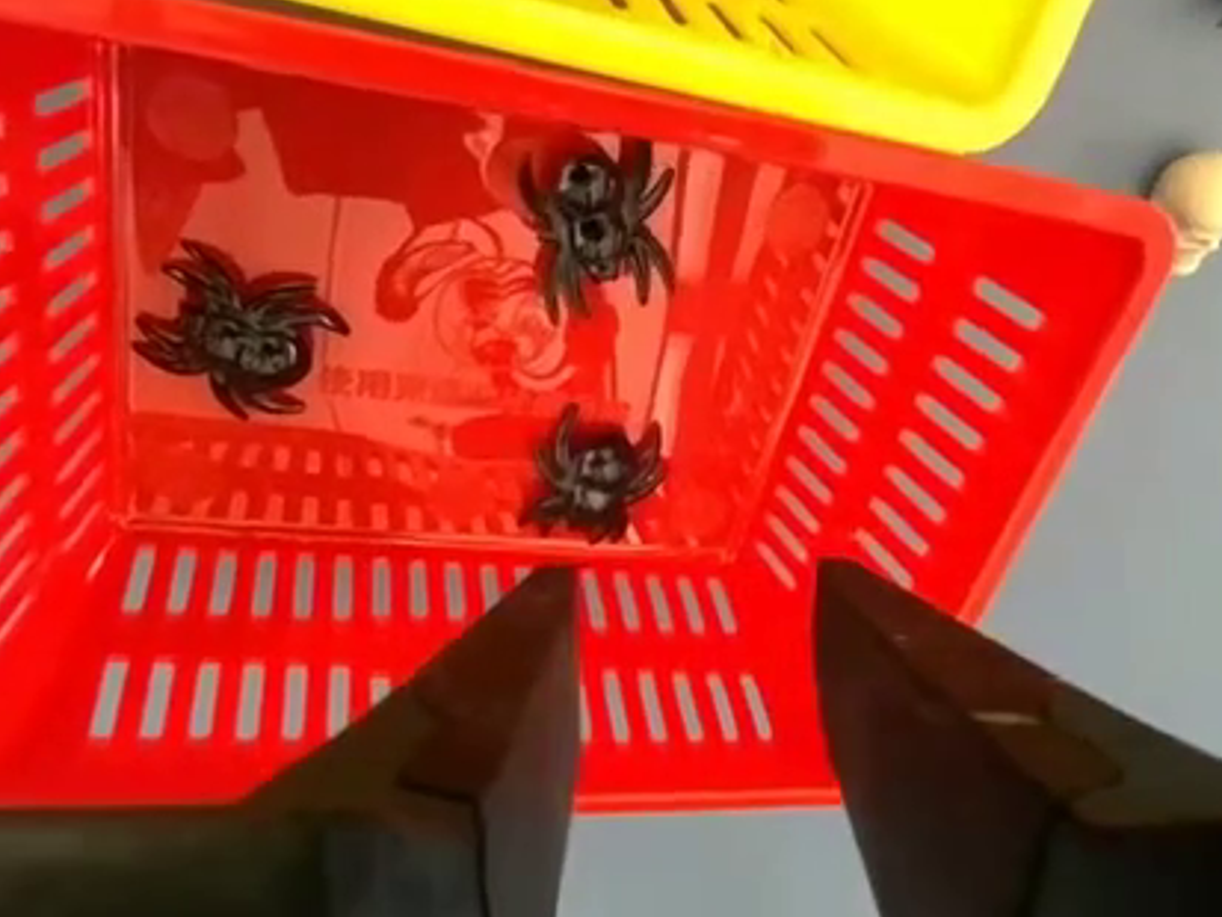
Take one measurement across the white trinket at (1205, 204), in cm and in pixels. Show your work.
Real size ≈ 1.9 cm
Edge pixels: (1187, 152), (1220, 247)
Size in the image = √((1220 - 1187)² + (247 - 152)²) = 101 px
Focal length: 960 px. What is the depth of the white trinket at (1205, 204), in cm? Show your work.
Distance = focal length · real size / size in the image = 960 · 1.9 / 101 = 18.1 cm
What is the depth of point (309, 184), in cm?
15.2
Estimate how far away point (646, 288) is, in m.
0.173
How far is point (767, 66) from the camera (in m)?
0.102
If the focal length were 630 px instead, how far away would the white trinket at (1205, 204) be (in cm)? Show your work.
Distance = focal length · real size / size in the image = 630 · 1.9 / 101 = 11.9 cm
